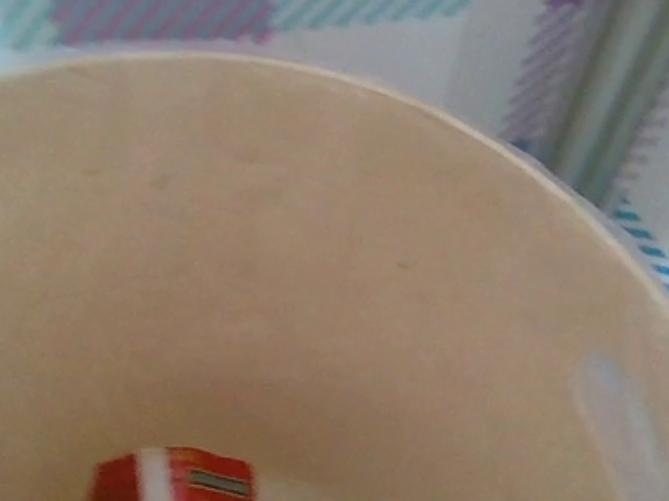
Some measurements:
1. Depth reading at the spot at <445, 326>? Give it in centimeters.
From where the picture was taken, the spot at <445, 326> is about 25.7 centimeters away.
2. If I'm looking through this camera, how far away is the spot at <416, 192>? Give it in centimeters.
From the look of it, the spot at <416, 192> is 23.1 centimeters from the camera.
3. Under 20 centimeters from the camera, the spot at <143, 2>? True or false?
False.
